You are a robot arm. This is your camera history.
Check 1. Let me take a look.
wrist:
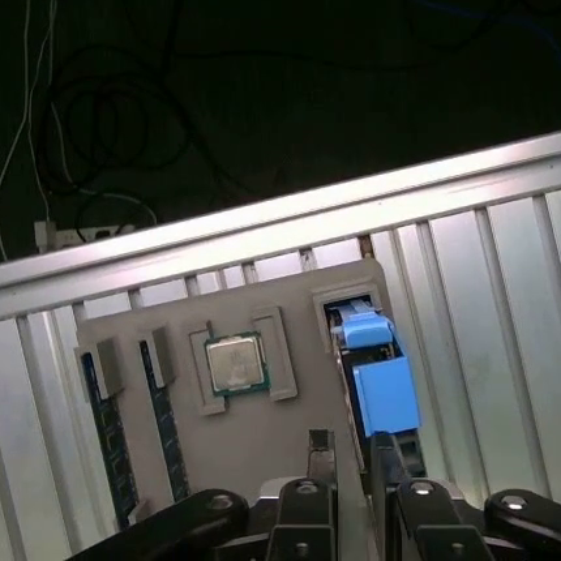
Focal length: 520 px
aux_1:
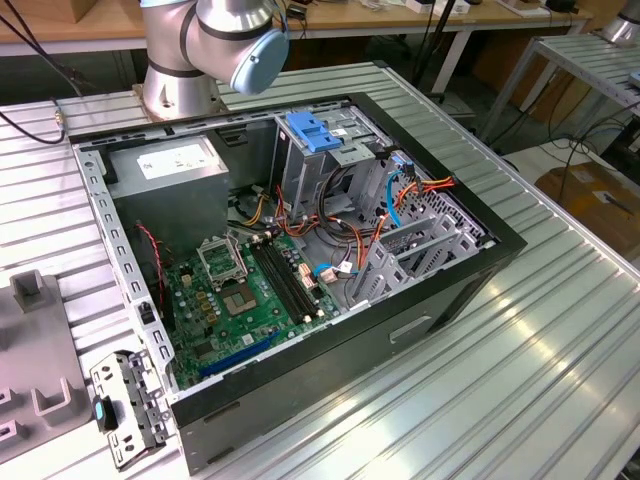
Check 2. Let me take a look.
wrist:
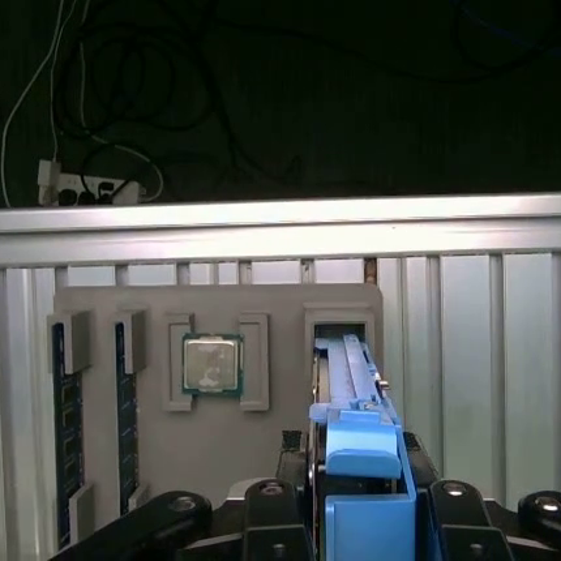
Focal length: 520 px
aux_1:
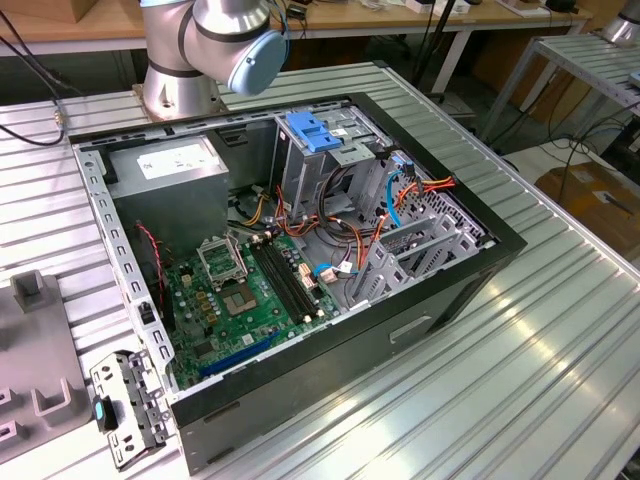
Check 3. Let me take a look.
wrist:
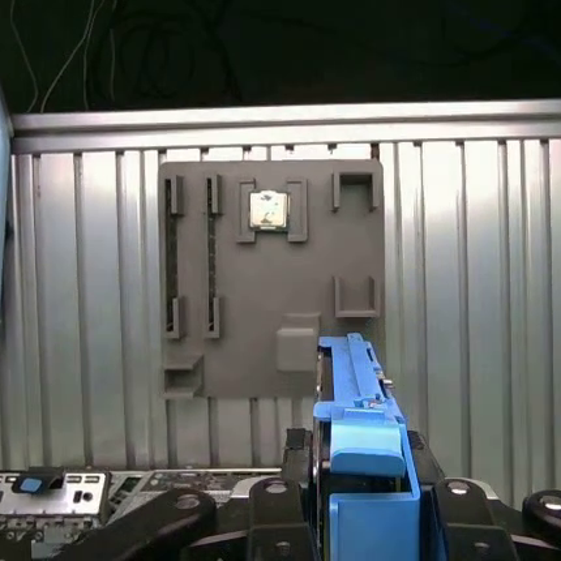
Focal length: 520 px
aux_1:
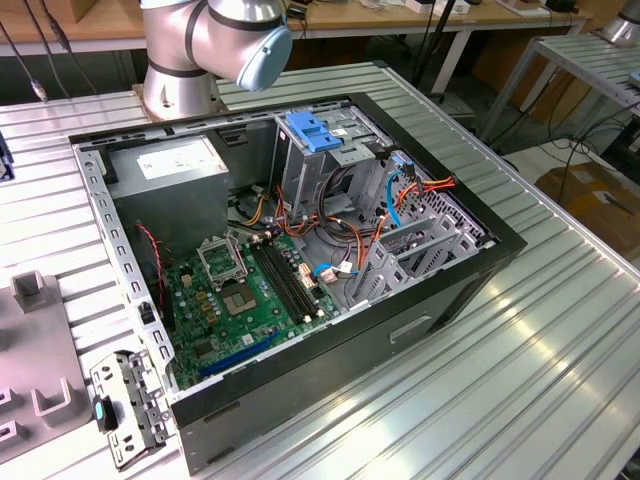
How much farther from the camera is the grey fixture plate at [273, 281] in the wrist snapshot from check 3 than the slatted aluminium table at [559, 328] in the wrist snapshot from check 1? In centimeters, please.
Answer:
13.1 cm.
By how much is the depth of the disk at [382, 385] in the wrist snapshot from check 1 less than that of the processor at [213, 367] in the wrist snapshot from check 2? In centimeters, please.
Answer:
12.0 cm.
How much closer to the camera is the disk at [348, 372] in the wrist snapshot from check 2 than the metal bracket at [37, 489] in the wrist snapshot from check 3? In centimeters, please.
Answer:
14.3 cm.
